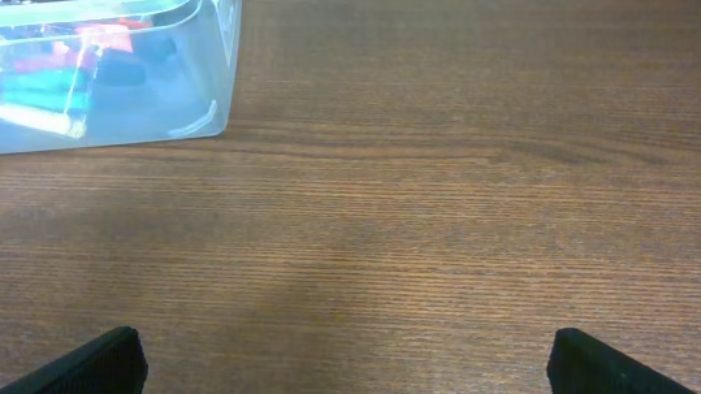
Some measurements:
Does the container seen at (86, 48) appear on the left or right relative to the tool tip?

left

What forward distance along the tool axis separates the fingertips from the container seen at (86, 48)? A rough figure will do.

about 14 centimetres

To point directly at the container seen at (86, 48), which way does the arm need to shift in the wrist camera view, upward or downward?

up

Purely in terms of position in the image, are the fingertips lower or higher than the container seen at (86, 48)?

lower

